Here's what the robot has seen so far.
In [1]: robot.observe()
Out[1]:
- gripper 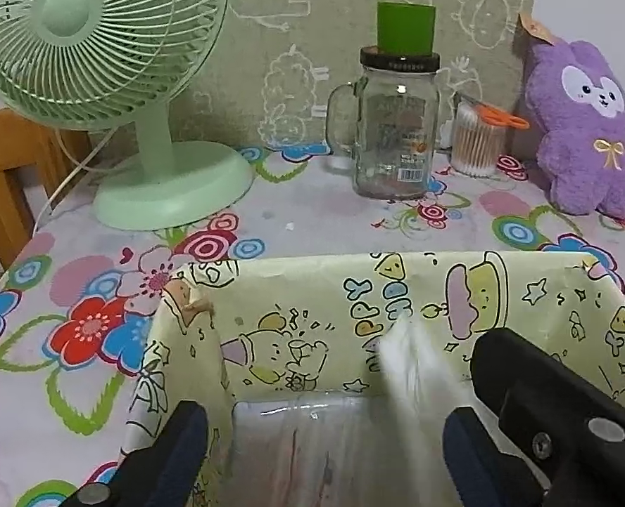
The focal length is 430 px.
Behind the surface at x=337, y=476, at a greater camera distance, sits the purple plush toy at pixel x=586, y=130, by 0.19 m.
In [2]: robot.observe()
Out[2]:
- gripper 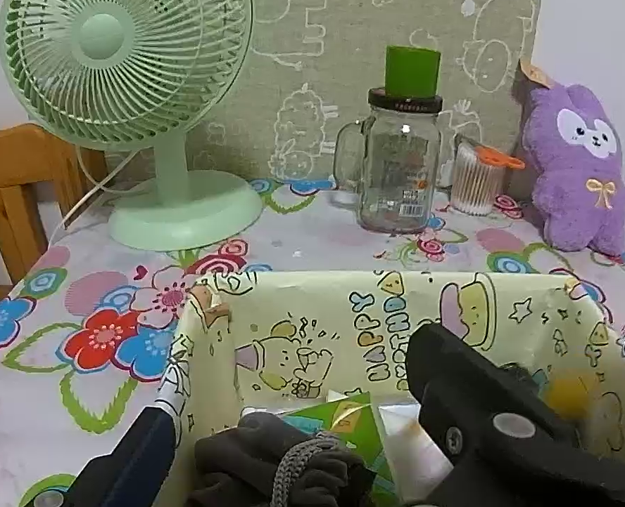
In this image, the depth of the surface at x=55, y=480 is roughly 0.19 m.
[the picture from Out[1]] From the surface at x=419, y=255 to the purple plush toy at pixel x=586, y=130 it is 0.34 m.
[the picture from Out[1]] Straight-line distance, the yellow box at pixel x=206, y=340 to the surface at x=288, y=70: 0.39 m.
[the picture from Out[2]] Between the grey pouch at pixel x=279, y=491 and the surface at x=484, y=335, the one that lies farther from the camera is the surface at x=484, y=335.
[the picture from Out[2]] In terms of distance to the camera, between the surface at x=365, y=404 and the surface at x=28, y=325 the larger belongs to the surface at x=28, y=325.
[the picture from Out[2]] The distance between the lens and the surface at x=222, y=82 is 0.32 m.
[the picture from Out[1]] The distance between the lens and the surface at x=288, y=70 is 0.47 m.
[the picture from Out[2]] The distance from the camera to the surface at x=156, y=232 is 0.40 m.
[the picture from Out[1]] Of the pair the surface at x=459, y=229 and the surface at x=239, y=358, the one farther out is the surface at x=459, y=229.
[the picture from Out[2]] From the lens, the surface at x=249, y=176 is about 0.56 m away.
